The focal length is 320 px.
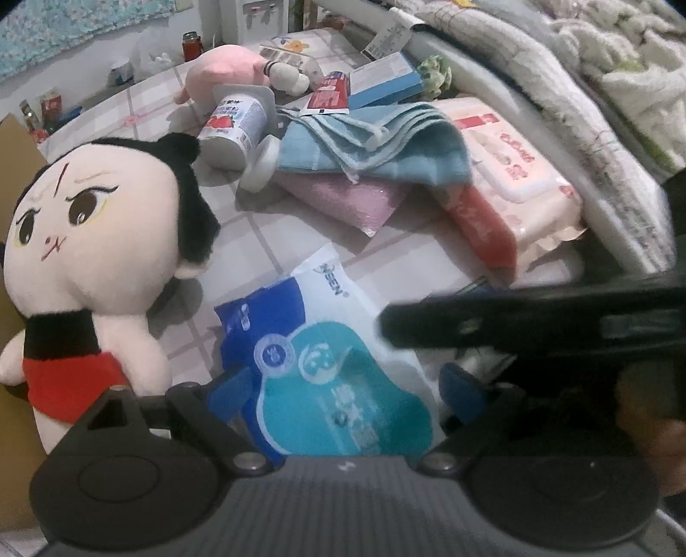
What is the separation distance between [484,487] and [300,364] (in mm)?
105

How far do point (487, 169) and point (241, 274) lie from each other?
0.659 feet

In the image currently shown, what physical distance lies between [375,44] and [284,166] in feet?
0.887

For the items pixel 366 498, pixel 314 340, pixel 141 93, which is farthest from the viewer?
pixel 141 93

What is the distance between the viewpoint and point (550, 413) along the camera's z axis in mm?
74

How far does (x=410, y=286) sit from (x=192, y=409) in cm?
17.5

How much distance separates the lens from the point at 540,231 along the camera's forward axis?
0.213 metres

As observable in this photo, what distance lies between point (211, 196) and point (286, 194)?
6.5cm

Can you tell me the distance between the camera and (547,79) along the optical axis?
0.721 feet

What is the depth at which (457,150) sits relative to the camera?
212mm

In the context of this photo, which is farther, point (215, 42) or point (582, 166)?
point (215, 42)

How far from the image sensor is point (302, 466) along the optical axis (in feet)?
0.191

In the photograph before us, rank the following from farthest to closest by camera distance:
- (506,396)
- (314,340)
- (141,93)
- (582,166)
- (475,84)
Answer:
(141,93) > (475,84) > (582,166) > (314,340) > (506,396)

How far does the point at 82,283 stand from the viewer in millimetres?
119

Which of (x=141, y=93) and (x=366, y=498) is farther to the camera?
(x=141, y=93)

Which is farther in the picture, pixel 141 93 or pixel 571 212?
pixel 141 93

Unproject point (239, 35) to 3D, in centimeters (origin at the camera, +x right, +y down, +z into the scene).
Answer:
(-46.7, -111.3, 110.2)

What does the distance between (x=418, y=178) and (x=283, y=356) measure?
15.6cm

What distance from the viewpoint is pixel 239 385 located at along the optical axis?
0.123 metres

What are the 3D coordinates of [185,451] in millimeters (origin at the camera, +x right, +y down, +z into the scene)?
(-35, 38, 58)

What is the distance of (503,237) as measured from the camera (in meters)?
0.207

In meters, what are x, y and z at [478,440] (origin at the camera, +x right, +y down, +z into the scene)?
(0.032, 0.038, 0.065)

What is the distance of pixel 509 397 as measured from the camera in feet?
0.281
